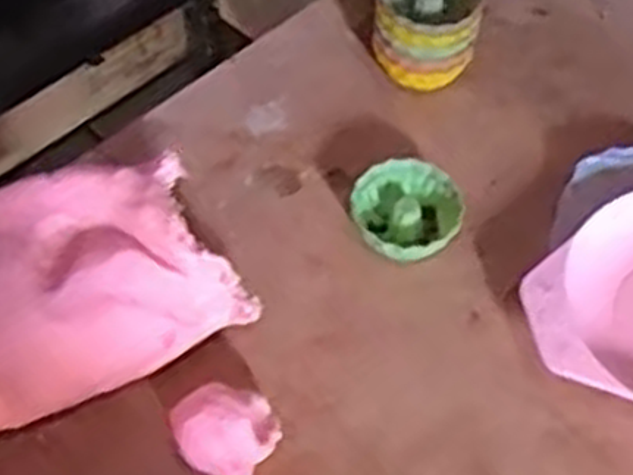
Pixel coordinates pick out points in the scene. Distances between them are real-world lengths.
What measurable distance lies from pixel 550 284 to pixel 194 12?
0.461m

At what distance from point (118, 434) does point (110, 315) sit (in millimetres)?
64

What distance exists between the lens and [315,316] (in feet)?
1.986

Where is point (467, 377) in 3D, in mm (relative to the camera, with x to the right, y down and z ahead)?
(80, 74, 583)

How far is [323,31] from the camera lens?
726mm

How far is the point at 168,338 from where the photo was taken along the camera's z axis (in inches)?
21.22

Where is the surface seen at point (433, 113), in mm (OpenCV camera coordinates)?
(74, -78, 693)

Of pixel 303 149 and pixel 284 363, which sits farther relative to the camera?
pixel 303 149

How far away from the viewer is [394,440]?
56.0 centimetres

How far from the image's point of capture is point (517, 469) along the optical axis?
0.552m

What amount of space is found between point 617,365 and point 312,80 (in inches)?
10.49

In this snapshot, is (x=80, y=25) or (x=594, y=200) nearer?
(x=594, y=200)

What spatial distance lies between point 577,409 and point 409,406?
0.287 feet

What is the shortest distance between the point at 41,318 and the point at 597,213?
29.9 centimetres

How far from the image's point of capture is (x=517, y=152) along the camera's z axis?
0.673 m

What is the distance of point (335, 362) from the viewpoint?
0.593 metres

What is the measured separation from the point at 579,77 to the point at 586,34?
4.1 cm

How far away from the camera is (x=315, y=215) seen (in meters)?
0.638

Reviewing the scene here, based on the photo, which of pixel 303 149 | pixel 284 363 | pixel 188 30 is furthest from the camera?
pixel 188 30

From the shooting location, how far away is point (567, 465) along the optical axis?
55.3cm

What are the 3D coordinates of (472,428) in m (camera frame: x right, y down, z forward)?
(0.080, 0.098, 0.565)

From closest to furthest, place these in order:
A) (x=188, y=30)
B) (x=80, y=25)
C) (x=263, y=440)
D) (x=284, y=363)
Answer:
(x=263, y=440) < (x=284, y=363) < (x=80, y=25) < (x=188, y=30)

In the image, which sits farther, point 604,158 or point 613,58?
point 613,58
